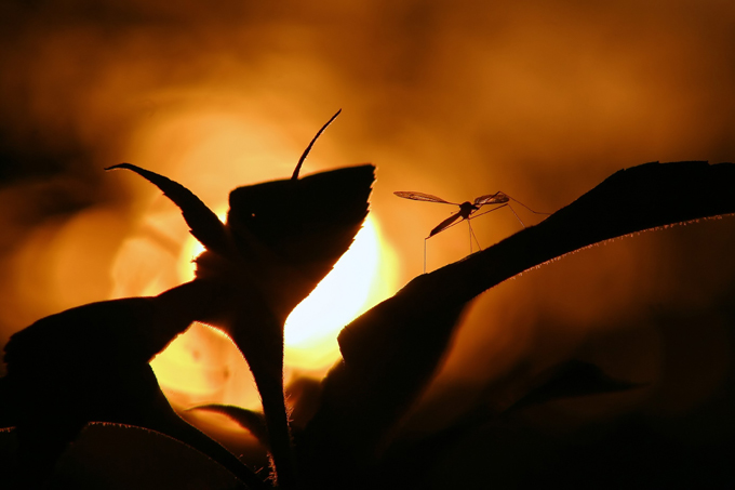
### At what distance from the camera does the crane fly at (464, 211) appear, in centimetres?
Approximately 11.6 centimetres

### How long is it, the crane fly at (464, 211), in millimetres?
Approximately 32 millimetres

